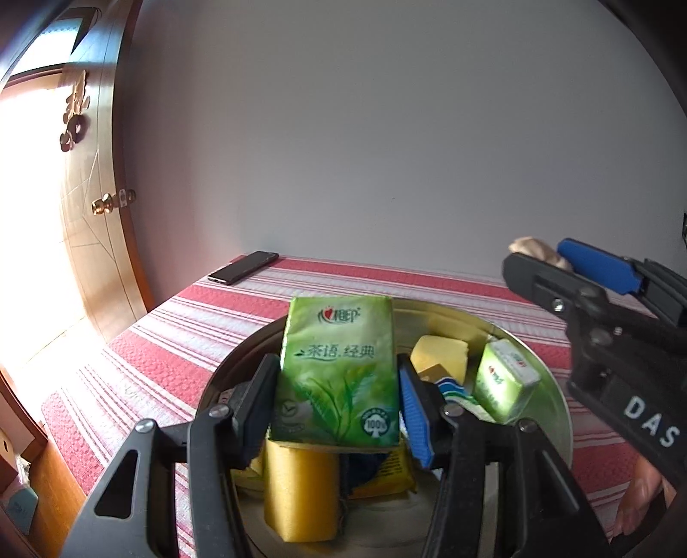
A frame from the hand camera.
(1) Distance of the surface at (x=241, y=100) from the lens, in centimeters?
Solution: 44.3 cm
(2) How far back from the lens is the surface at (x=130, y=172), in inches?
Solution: 24.6 in
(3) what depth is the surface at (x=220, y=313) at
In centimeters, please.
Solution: 36.8 cm
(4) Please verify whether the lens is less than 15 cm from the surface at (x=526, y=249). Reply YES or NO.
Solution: YES
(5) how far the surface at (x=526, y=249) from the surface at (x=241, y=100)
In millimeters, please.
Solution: 616 mm
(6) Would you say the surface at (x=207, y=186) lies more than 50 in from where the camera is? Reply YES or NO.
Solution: NO
